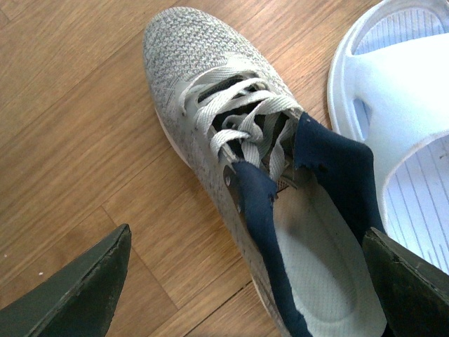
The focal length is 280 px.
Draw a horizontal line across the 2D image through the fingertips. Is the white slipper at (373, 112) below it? No.
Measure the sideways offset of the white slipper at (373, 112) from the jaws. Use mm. 85 millimetres to the right or so.
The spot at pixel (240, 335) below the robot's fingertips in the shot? Yes.
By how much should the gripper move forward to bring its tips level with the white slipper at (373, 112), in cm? Approximately 9 centimetres.
